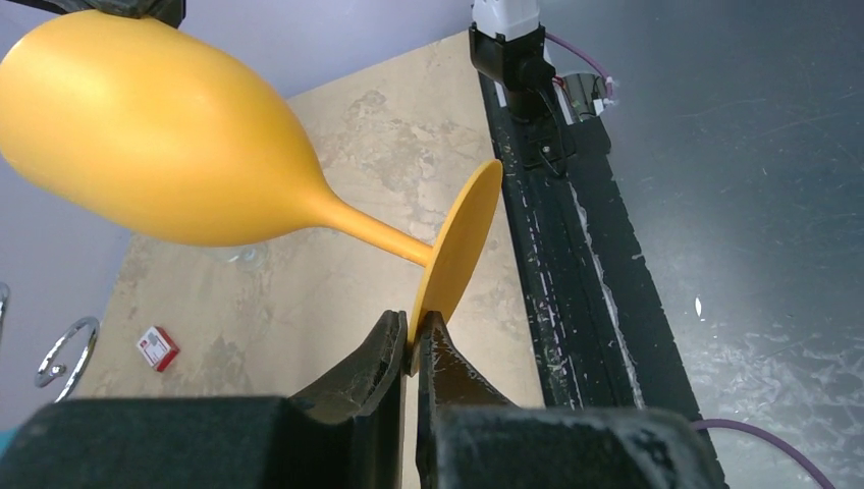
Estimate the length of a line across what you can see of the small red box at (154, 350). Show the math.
Physical size ~ 4.5 cm
Opposite edges: (146, 359), (169, 336)
Size in the image = sqrt((169 - 146)**2 + (359 - 336)**2) = 33 px
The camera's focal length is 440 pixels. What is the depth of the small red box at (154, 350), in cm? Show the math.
Distance = focal length * physical size / size in the image = 440 * 4.5 / 33 = 60.0 cm
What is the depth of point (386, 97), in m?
0.755
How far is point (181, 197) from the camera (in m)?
0.145
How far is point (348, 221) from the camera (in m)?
0.149
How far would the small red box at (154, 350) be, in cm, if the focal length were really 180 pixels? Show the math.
Distance = focal length * physical size / size in the image = 180 * 4.5 / 33 = 24.5 cm
